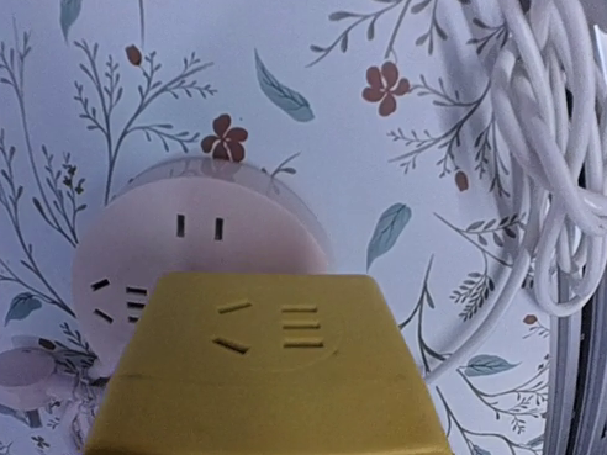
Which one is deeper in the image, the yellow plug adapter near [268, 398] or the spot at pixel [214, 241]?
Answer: That's the spot at pixel [214, 241].
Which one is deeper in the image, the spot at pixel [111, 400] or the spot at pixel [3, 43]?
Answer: That's the spot at pixel [3, 43].
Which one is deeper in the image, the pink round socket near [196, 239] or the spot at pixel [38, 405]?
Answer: That's the spot at pixel [38, 405].
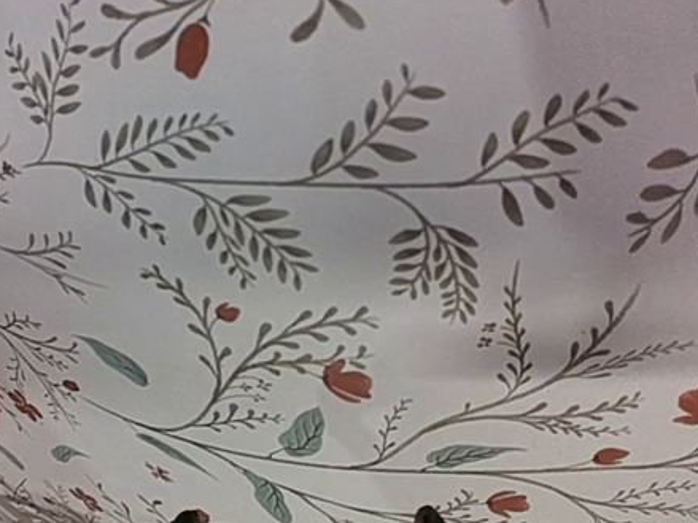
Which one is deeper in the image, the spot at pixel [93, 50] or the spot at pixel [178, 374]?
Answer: That's the spot at pixel [178, 374].
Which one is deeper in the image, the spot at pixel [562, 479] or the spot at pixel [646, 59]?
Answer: That's the spot at pixel [562, 479].
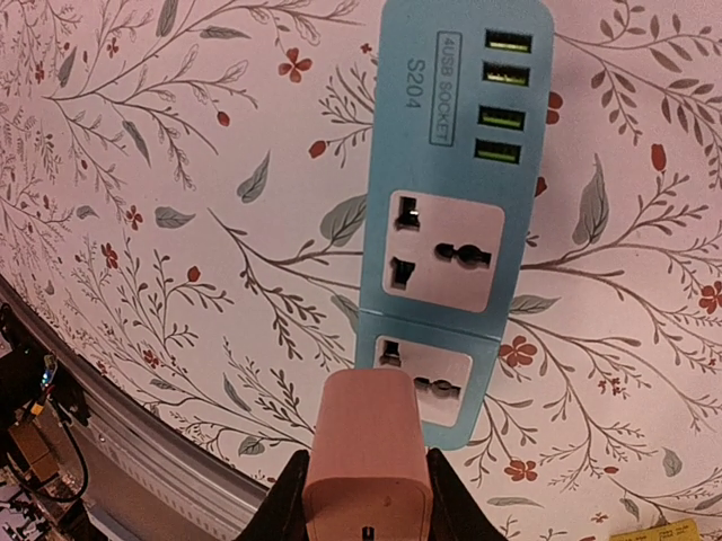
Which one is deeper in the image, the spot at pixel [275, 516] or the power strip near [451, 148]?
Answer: That's the power strip near [451, 148].
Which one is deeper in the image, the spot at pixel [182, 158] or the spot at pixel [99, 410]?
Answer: That's the spot at pixel [99, 410].
